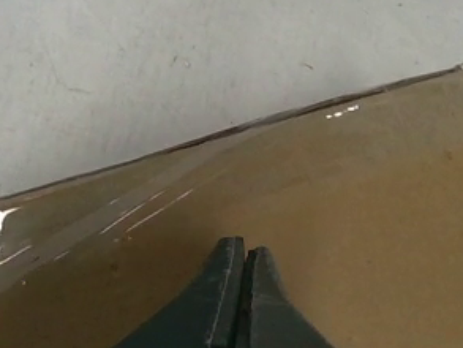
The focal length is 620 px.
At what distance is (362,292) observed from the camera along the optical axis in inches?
7.10

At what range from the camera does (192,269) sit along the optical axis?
166 mm

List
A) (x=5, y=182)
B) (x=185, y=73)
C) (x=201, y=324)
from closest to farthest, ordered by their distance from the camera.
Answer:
1. (x=201, y=324)
2. (x=5, y=182)
3. (x=185, y=73)

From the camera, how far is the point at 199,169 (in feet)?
0.573

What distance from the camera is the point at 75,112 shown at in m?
0.227

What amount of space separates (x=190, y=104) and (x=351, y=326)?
10.7cm

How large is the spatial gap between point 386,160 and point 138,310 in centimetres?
8.7

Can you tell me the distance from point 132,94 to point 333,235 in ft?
0.322

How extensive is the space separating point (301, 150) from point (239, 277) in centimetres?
7.2

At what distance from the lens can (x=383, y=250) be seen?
0.606 feet

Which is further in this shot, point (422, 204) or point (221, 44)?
point (221, 44)

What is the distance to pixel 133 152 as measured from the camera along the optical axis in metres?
0.231

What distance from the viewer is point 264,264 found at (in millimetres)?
126

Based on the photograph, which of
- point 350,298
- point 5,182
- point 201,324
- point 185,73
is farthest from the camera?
point 185,73

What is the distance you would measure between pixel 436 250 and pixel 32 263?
11.8cm

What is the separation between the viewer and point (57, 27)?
9.11 inches

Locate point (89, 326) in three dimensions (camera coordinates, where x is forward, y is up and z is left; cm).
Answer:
(15.8, -3.9, 3.6)

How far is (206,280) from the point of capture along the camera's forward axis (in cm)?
11.5

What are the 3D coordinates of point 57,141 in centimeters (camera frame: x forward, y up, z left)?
(22.3, 1.1, 6.1)

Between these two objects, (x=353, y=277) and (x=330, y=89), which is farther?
(x=330, y=89)

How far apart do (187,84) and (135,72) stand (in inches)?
0.80

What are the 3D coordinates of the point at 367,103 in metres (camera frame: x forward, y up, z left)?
(0.193, 0.022, -0.043)
